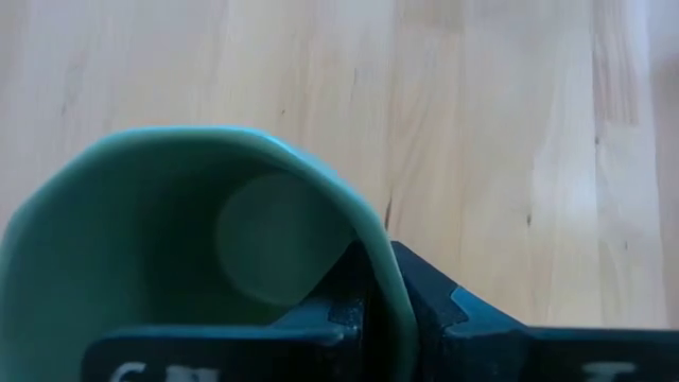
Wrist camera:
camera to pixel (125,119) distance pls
~17.1 centimetres

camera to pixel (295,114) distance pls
~18.8 centimetres

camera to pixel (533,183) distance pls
~21.2 centimetres

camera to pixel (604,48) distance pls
~23.7 centimetres

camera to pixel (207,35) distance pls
~18.5 centimetres

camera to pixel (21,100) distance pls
~16.3 centimetres

